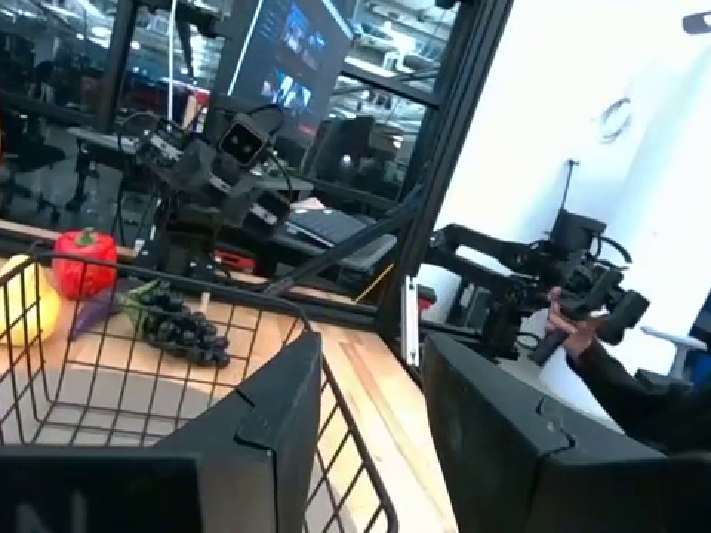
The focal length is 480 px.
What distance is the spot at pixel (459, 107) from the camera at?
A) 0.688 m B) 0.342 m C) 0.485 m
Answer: A) 0.688 m
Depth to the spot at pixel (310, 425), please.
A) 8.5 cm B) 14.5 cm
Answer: A) 8.5 cm
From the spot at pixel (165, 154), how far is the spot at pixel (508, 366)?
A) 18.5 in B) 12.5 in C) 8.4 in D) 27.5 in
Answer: D) 27.5 in
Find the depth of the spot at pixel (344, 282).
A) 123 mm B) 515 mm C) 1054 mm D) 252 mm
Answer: C) 1054 mm
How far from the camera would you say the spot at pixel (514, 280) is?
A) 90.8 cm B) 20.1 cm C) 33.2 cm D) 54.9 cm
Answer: A) 90.8 cm
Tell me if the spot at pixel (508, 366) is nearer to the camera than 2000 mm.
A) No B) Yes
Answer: B) Yes
